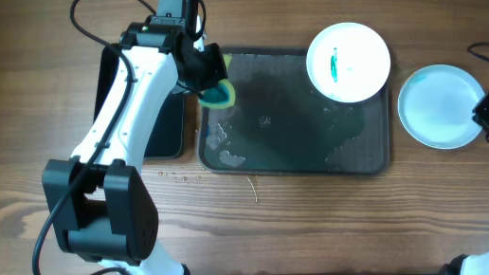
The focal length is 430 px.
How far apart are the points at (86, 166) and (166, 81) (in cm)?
15.6
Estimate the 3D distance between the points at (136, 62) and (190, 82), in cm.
18.9
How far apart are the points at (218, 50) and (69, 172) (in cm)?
37.2
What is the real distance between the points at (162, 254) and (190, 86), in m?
0.286
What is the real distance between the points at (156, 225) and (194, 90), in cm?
31.0
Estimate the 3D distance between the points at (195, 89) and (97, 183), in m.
0.313
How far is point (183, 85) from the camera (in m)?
0.749
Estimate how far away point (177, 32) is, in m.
0.574
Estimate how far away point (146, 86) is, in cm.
51.3
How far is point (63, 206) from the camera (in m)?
0.444
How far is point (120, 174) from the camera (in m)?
0.432
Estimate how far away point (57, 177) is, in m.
0.431
